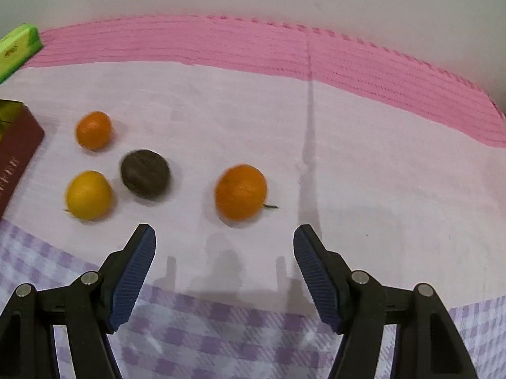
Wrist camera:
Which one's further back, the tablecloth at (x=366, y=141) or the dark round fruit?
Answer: The tablecloth.
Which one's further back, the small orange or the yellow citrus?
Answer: The small orange.
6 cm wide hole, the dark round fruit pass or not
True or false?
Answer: True.
